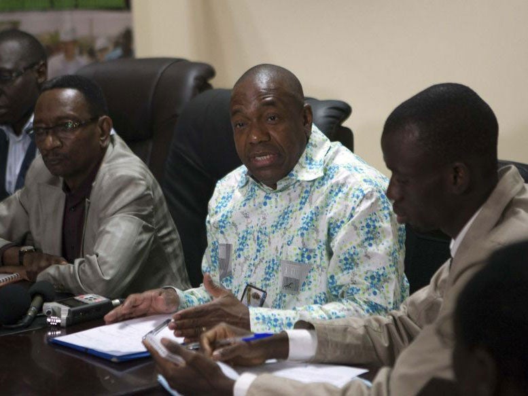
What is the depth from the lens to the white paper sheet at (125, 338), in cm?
240.7
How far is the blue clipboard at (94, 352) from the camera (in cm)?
230.9
